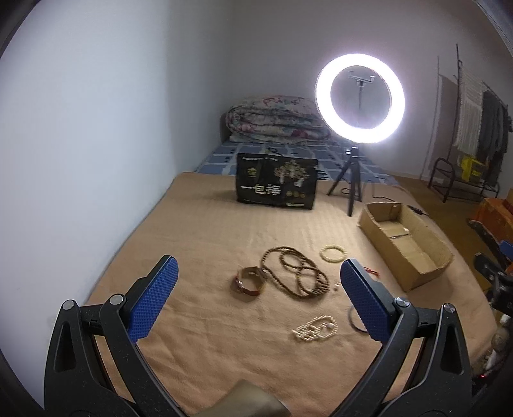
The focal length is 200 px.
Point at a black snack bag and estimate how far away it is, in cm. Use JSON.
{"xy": [271, 180], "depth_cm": 56.0}
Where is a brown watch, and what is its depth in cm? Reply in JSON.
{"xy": [255, 274], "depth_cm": 36.3}
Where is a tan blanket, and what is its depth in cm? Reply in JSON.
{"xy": [212, 336], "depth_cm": 25.0}
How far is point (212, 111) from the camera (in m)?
1.046
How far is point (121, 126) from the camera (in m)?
0.371
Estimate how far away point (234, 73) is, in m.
1.431
